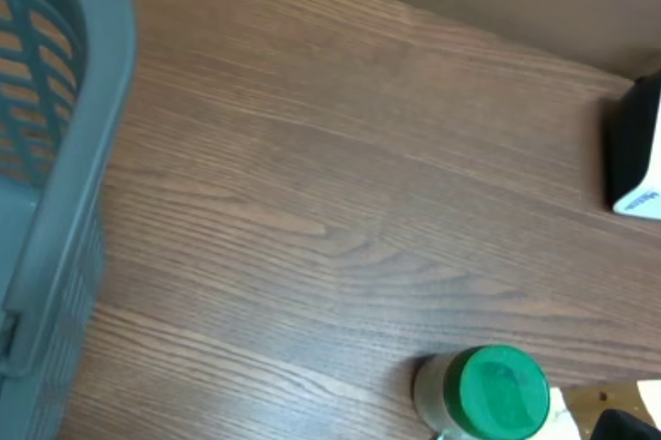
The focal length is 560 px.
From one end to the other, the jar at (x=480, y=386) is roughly 0.098 m.
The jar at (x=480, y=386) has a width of 0.060 m.
